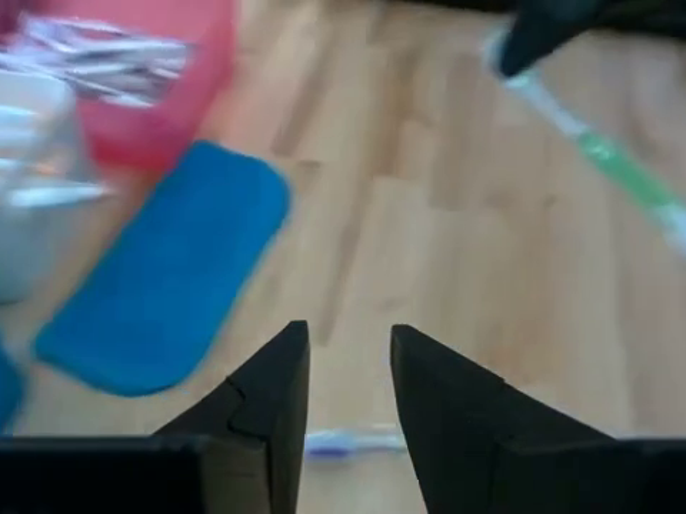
Operator: the toothbrush at column 339, row 443 less than 300 millimetres from the end effector fingertips
(Y/N)
Robot: Y
